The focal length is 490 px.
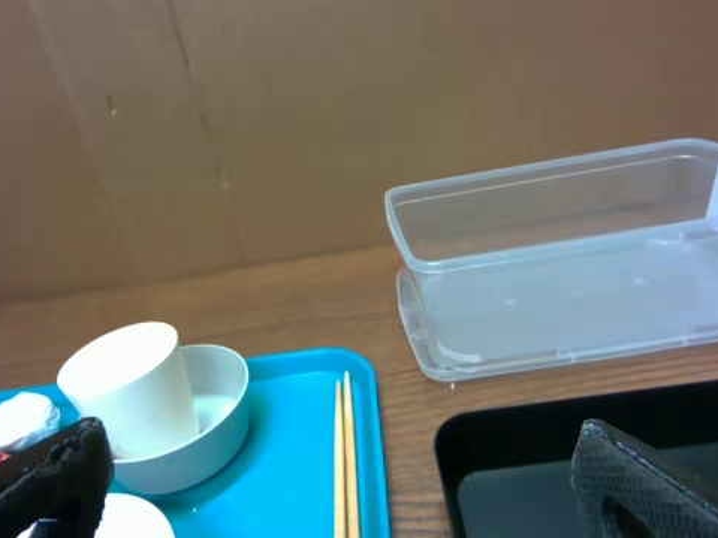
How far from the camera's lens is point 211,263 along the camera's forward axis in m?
0.647

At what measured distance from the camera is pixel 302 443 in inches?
13.64

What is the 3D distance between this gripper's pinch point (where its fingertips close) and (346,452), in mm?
246

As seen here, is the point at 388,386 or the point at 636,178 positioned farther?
the point at 636,178

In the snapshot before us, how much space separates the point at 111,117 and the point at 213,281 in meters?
0.229

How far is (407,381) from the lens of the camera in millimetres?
390

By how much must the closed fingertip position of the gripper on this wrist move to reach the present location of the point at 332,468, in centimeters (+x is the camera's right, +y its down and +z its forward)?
(-1.4, 9.8, 22.7)

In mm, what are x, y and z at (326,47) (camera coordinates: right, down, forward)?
(-36, -243, 529)

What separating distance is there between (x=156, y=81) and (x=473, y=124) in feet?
1.207

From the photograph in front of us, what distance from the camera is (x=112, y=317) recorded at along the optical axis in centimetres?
57.4

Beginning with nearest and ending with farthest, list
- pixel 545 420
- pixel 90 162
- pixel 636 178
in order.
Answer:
pixel 545 420, pixel 636 178, pixel 90 162

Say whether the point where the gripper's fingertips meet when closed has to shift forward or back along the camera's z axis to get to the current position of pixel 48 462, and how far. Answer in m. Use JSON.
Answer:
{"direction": "back", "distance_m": 0.021}

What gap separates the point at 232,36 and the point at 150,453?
1.407 ft

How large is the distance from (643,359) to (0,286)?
771 millimetres

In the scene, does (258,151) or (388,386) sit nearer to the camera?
(388,386)

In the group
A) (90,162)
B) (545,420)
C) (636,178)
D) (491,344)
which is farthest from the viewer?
(90,162)

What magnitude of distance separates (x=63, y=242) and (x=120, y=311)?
5.36 inches

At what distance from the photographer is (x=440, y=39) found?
0.531 m

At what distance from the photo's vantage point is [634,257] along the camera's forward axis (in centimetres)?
34.1

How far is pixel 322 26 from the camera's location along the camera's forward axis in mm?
519

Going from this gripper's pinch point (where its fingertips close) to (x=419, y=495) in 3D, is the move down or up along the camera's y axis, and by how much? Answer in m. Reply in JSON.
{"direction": "down", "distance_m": 0.103}

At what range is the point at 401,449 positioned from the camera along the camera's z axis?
12.96 inches

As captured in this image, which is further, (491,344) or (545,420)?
(491,344)

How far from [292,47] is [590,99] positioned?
1.131 ft

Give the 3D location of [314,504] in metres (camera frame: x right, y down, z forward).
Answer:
(-0.027, 0.146, 0.299)

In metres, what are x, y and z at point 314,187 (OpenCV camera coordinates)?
(-0.055, -0.101, 0.603)

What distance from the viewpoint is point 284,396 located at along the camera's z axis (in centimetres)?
39.5
